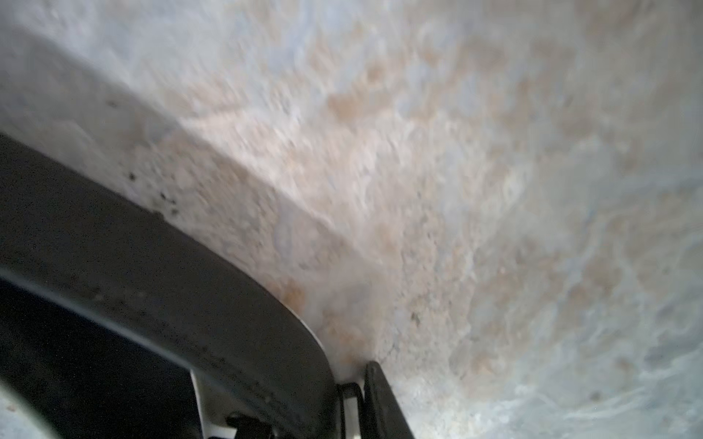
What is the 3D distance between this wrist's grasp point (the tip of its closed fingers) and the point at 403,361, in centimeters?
2.4

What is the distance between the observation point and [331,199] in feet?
0.251

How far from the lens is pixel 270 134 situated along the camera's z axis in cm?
7.1

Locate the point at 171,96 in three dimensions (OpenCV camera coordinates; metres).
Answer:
(-0.046, -0.034, 0.066)

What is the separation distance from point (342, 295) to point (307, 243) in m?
0.022

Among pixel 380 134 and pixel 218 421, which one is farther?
pixel 218 421

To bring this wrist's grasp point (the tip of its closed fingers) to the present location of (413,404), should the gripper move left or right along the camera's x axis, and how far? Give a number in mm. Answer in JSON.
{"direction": "right", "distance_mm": 30}

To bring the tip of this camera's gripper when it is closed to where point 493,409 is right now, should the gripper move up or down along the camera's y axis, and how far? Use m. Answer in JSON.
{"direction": "down", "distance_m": 0.023}

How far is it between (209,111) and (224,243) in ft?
0.120

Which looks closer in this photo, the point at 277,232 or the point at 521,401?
the point at 277,232

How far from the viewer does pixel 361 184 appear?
75 millimetres

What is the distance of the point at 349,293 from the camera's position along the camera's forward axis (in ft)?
0.287

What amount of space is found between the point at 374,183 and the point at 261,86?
0.133ft

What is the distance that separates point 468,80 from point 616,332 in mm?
110

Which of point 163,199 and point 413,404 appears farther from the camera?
point 413,404

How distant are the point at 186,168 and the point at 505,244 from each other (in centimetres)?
10.3

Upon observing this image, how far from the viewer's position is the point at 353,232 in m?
0.080

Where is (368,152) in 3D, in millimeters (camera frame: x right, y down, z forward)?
(8, -21, 73)

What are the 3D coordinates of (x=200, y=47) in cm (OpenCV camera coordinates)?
(-3.7, -4.5, 6.4)

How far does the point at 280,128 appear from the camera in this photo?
0.232 feet

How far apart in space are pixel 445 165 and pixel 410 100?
0.021 meters

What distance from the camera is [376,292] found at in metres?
0.088

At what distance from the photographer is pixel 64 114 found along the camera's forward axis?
67mm

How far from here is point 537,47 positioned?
6.6cm

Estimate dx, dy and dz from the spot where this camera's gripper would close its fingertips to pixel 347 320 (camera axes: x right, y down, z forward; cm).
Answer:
(0.1, -2.0, -0.4)
